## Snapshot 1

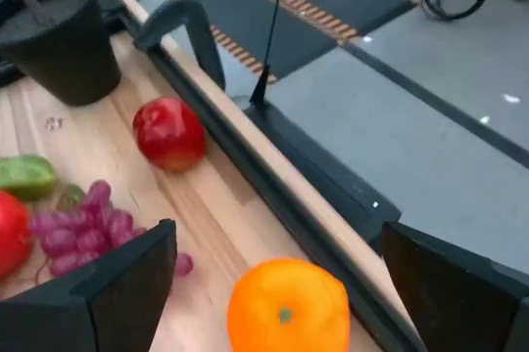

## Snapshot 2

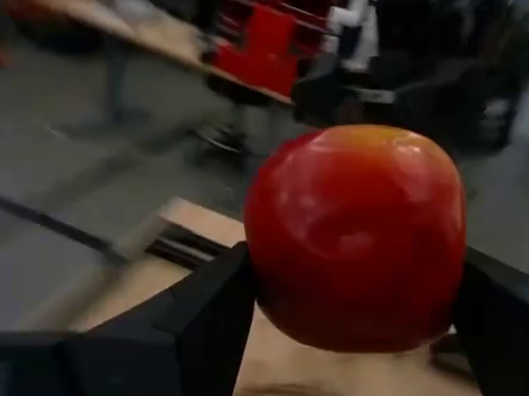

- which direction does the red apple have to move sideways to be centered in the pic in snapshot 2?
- left
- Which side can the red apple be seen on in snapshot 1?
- left
